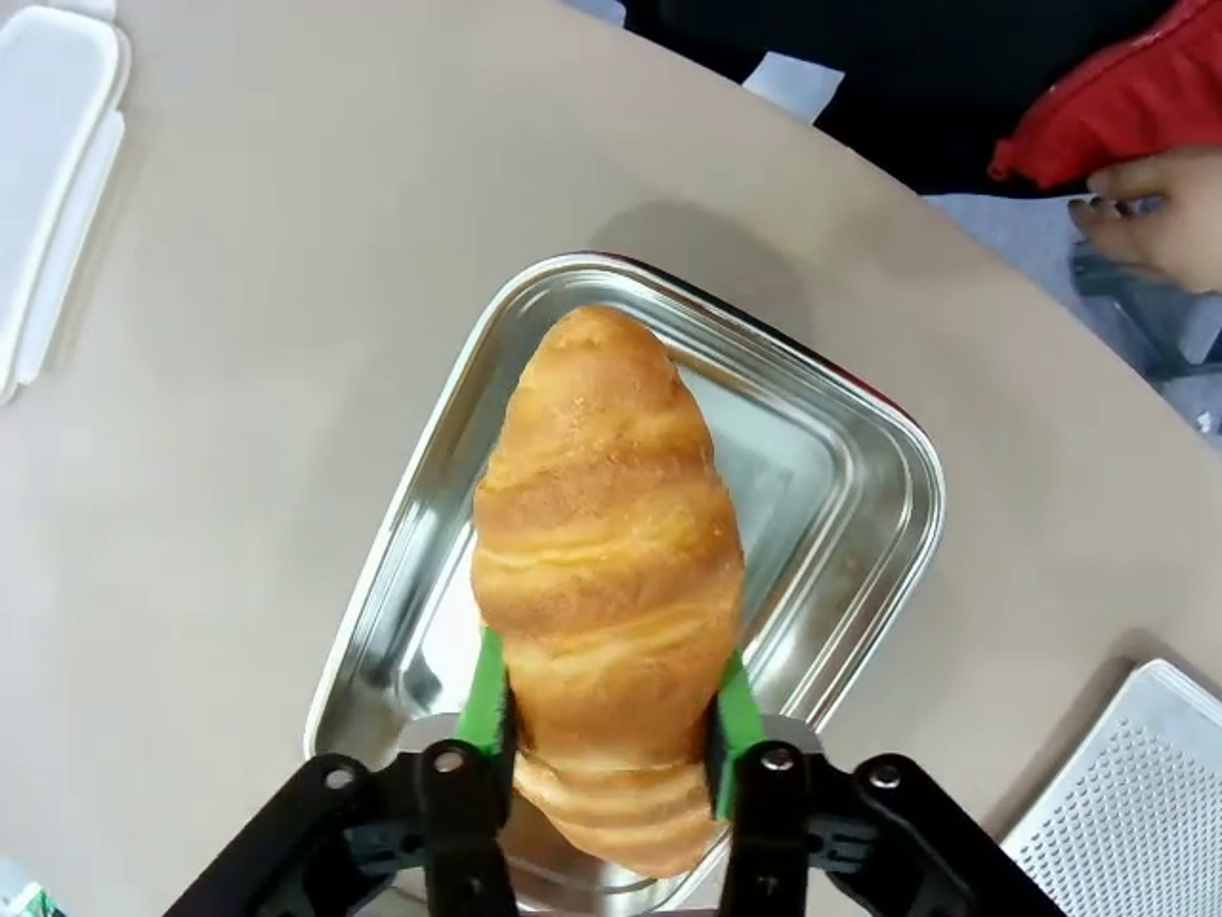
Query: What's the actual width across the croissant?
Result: Best guess: 50 mm.
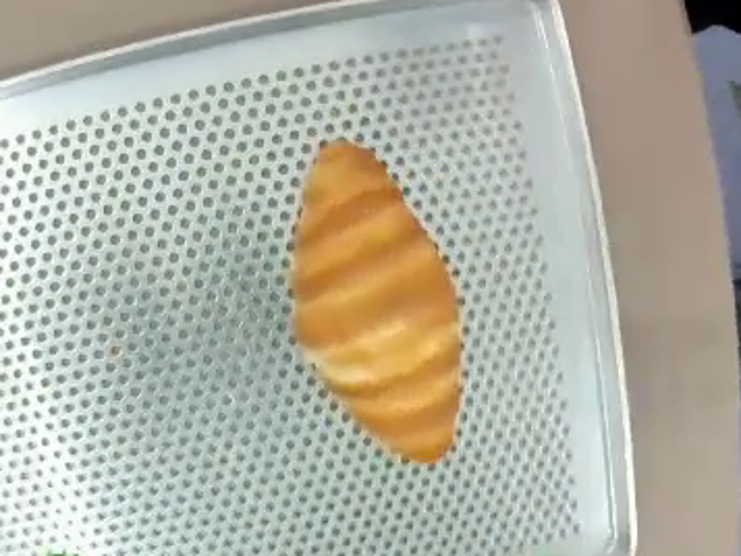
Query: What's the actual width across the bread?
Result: Best guess: 69 mm.
